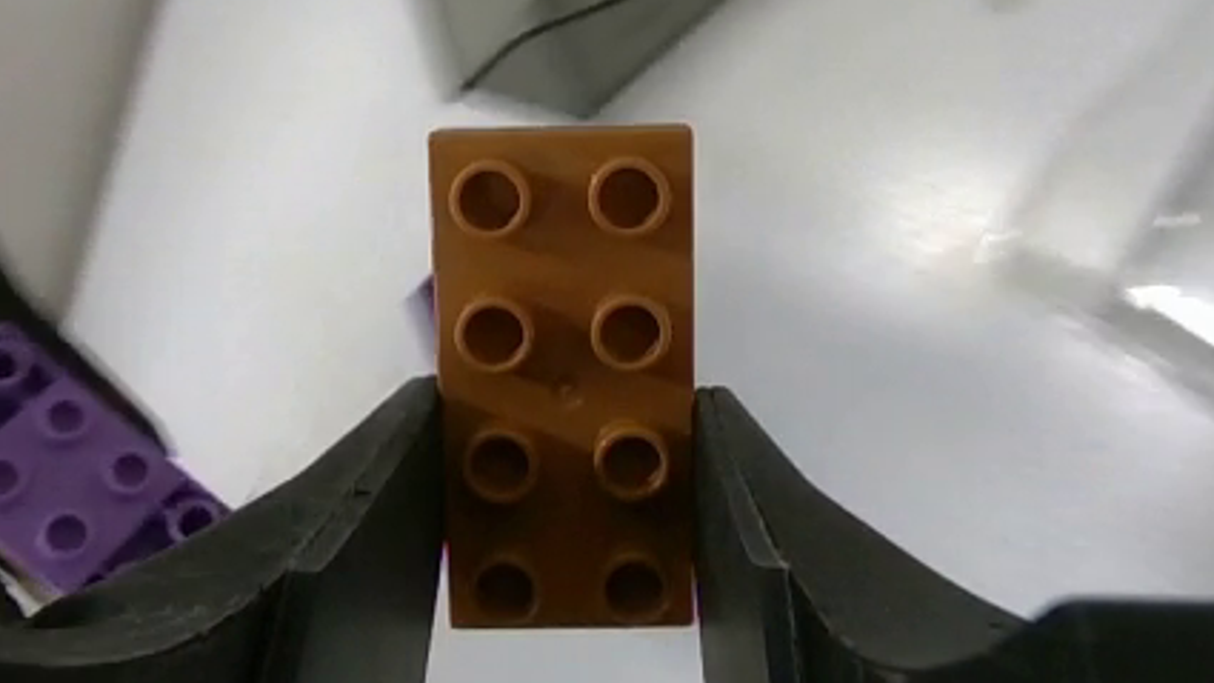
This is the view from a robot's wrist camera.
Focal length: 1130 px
A time-of-flight sensor at the camera times light round trips. Which gives the longer round trip: the purple studded brick at x=1, y=438 or the orange-brown lego at x=567, y=224? the purple studded brick
If a robot mixed up left and right and fetched what it thought was the left one of the orange-brown lego at x=567, y=224 and the purple studded brick at x=1, y=438 in this image, which would it bring, the purple studded brick at x=1, y=438 or the orange-brown lego at x=567, y=224? the orange-brown lego
Sweeping the purple studded brick at x=1, y=438 farther from the orange-brown lego at x=567, y=224: fingers go on which side of the purple studded brick at x=1, y=438, right or left, in the camera view? right
In a nearest-first ordering of the orange-brown lego at x=567, y=224 and the purple studded brick at x=1, y=438 by distance from the camera, would placing the purple studded brick at x=1, y=438 first be correct or wrong? wrong
